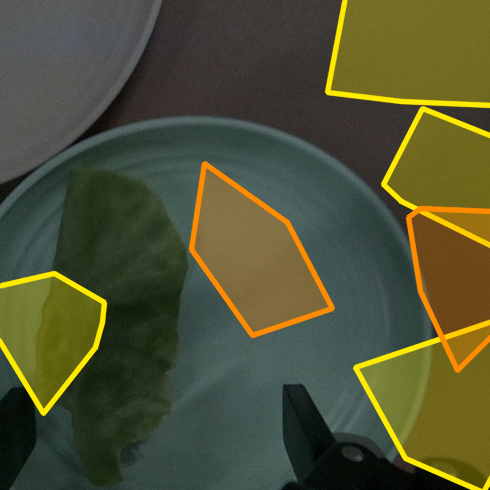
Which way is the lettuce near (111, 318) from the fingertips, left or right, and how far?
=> left: 20 millimeters
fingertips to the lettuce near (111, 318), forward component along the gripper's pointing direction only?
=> ~13 millimeters
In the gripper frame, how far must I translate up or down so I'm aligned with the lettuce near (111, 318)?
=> up: 25 millimeters
